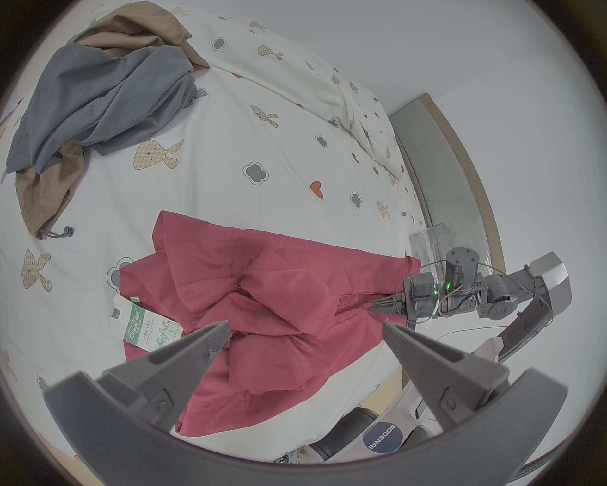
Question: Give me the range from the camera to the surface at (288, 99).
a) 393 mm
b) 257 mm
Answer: a

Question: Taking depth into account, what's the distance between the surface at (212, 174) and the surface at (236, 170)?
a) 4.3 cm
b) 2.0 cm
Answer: a

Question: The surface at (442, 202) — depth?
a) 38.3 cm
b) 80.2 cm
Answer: b

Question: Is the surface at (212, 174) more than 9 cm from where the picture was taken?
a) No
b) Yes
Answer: b

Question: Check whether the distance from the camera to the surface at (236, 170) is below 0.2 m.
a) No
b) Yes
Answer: a

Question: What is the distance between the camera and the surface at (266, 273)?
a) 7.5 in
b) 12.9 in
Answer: a

